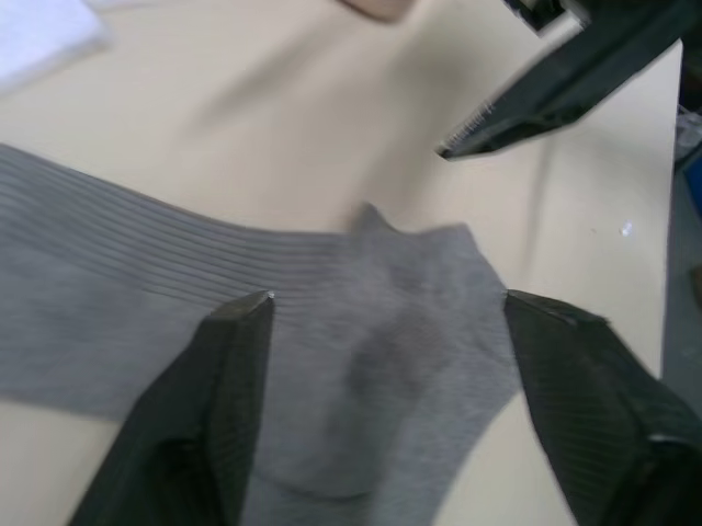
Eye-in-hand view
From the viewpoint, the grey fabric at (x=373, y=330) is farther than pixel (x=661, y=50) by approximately 50 mm.
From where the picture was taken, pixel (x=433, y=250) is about 187 mm away.
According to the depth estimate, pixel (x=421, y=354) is 156 mm from the camera.
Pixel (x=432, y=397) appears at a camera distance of 150 mm.
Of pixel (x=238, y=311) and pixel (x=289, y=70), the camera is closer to pixel (x=238, y=311).
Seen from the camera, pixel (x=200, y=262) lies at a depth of 154 mm.
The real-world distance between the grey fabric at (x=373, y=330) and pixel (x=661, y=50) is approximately 114 mm.
